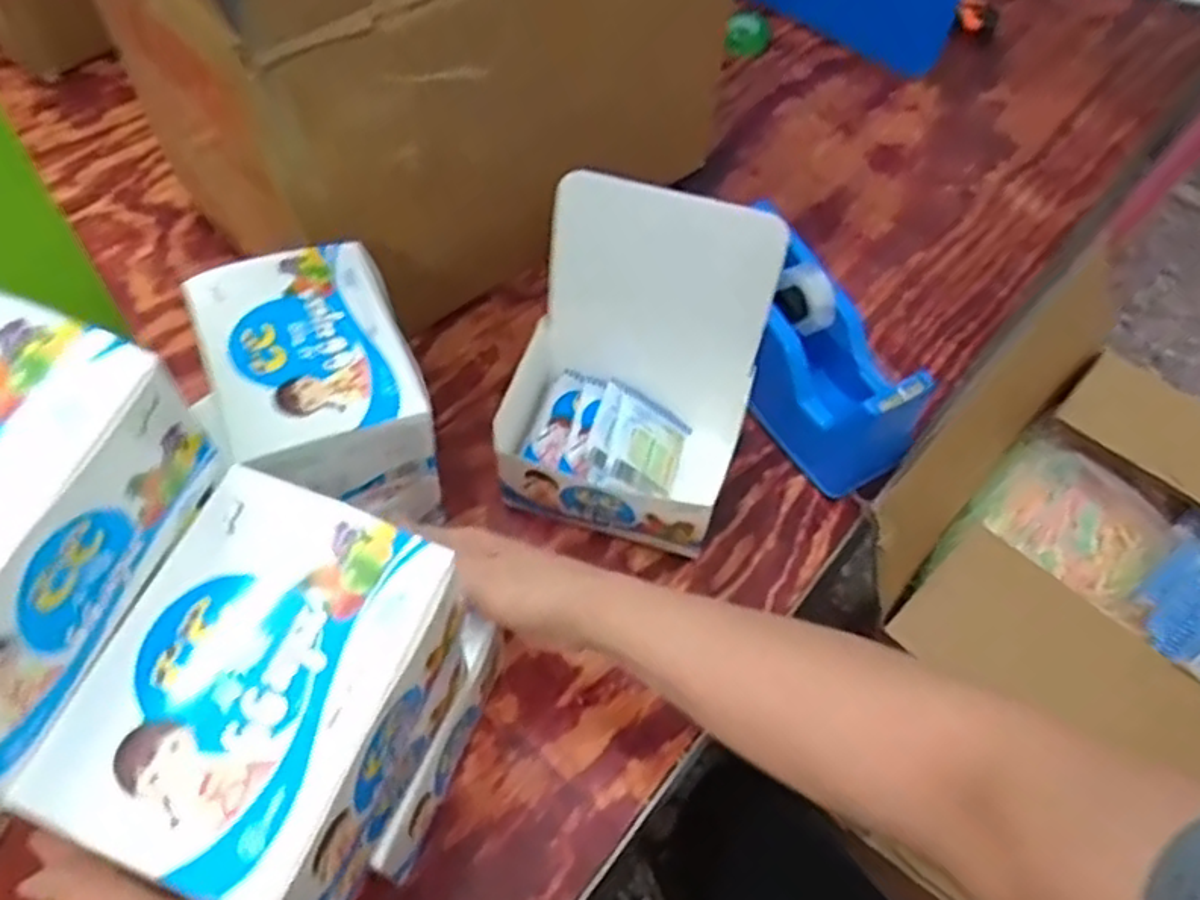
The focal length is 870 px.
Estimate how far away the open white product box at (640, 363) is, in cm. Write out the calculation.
Edge pixels: (679, 191), (586, 526)
Real size: about 22.3 cm
Apparent size = sqrt((679 - 586)^2 + (526 - 191)^2) = 348 px
Depth = focal length * real size / apparent size = 870 * 22.3 / 348 = 55.8 cm
